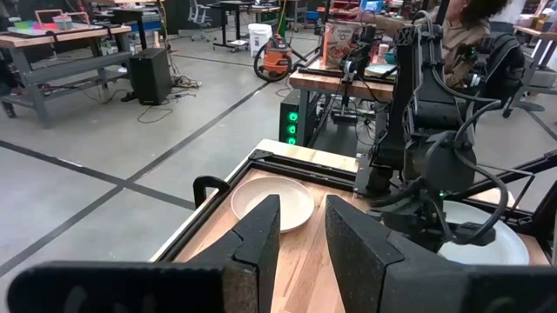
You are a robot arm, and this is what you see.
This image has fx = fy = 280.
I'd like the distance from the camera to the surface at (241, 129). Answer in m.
2.974
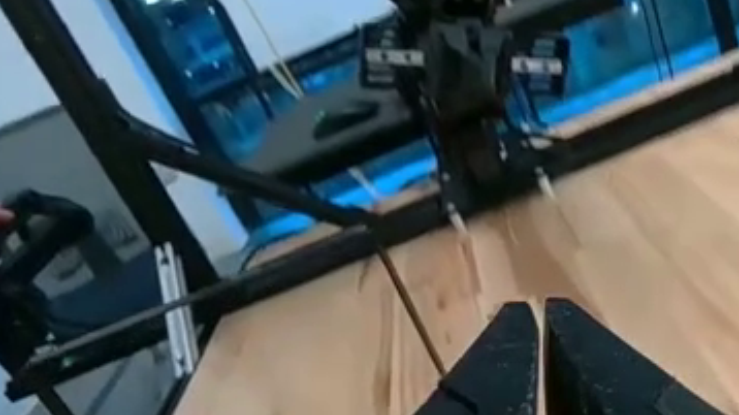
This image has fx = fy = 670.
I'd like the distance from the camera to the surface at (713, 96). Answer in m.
0.718
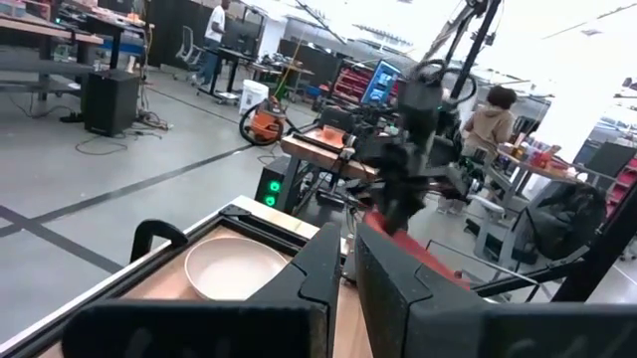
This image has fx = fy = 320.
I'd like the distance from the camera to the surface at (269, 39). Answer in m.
5.468
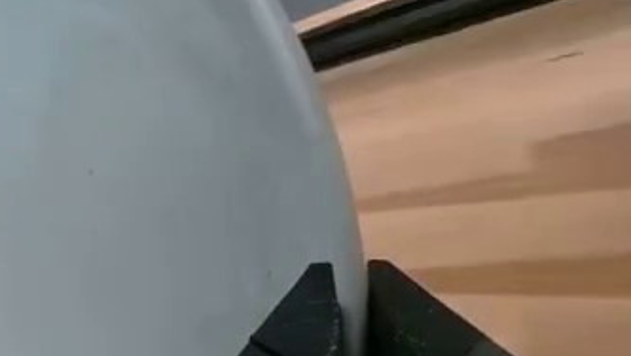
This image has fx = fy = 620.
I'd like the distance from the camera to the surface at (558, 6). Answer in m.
0.299
